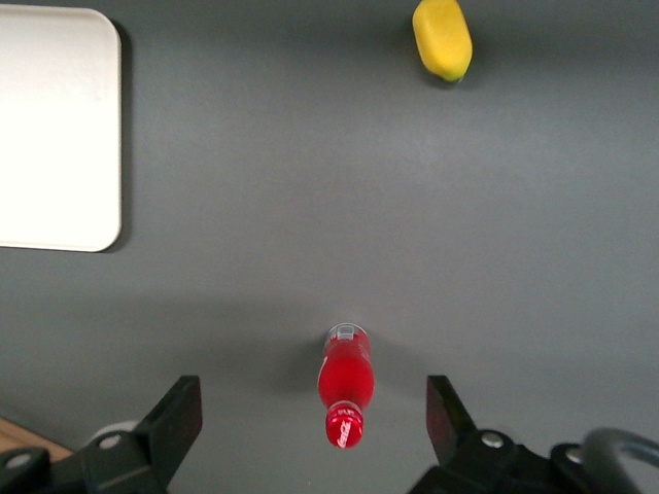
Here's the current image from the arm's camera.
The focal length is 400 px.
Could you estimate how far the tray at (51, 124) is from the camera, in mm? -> 452 millimeters
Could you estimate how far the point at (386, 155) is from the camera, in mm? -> 448 millimeters
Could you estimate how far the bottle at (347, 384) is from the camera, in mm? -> 333 millimeters
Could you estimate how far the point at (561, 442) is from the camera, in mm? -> 481 millimeters
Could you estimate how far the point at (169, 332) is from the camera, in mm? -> 478 millimeters
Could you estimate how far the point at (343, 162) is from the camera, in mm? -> 450 millimeters
